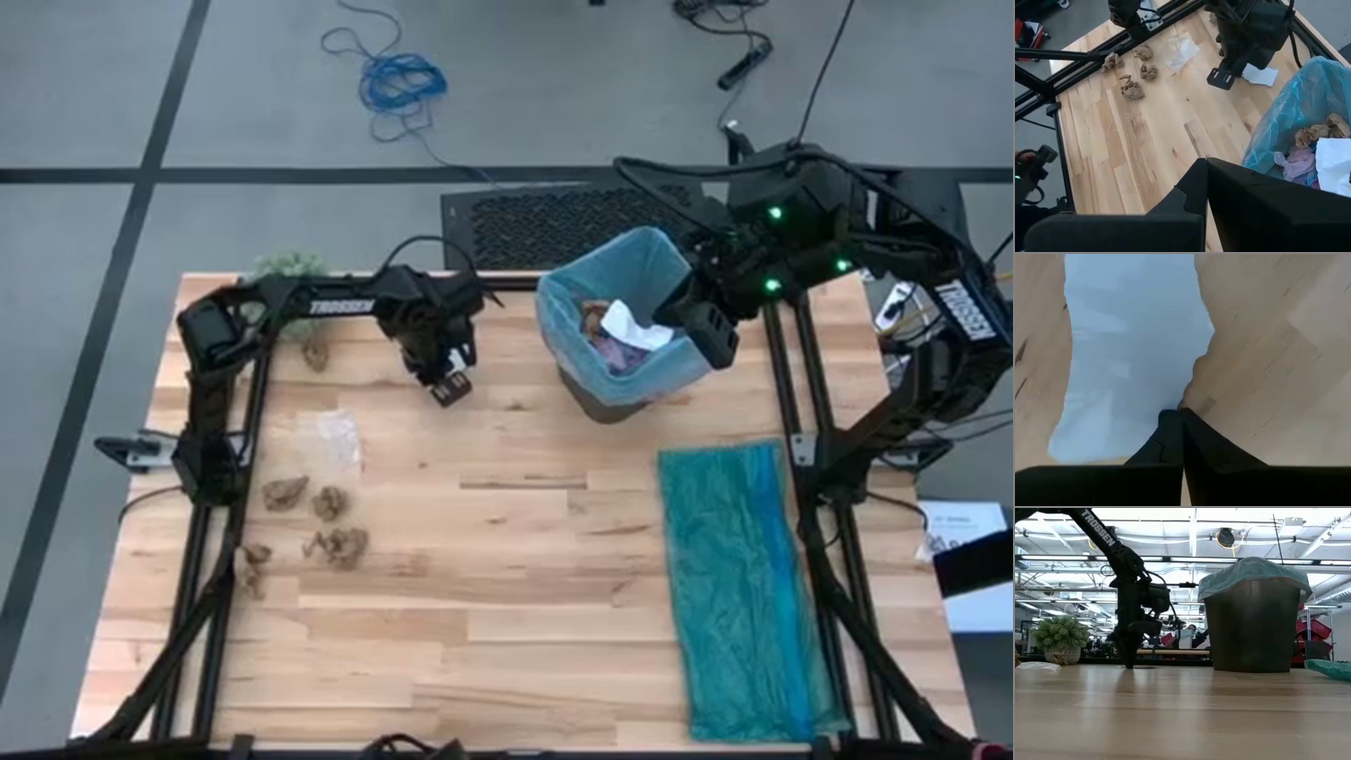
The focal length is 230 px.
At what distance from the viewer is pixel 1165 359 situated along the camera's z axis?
0.091m

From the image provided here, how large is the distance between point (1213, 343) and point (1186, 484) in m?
0.070

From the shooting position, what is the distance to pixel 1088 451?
98 mm

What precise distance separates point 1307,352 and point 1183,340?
54 millimetres

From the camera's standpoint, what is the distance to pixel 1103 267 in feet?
0.251

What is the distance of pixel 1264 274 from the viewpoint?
8.7 centimetres

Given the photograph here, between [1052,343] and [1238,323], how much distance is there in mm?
71

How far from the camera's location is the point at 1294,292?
91mm

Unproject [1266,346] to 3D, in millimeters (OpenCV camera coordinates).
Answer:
(34, -14, 96)

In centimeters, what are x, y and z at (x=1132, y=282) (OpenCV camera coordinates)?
(-1.8, -3.5, 8.0)

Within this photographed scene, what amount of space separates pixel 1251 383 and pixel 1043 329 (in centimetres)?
8.6

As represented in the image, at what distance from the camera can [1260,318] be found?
9.2 cm

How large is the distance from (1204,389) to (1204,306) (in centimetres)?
3.4

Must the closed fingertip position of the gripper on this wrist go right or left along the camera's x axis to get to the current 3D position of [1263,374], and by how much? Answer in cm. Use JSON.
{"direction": "right", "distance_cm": 3.4}

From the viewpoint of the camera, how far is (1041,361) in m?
0.082

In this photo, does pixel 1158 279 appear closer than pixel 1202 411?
Yes

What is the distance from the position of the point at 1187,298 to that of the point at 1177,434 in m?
0.049

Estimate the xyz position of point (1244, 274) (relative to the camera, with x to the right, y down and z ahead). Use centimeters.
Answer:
(2.2, -3.9, 8.6)

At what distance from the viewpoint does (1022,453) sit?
0.092 m

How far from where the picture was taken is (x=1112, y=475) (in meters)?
0.033

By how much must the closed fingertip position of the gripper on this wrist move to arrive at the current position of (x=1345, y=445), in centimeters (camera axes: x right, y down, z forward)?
(8.2, 1.3, 1.2)

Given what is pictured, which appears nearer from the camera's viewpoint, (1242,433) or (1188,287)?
(1188,287)

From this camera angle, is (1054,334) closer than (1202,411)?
Yes

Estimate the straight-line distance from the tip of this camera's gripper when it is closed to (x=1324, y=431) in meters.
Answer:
0.069
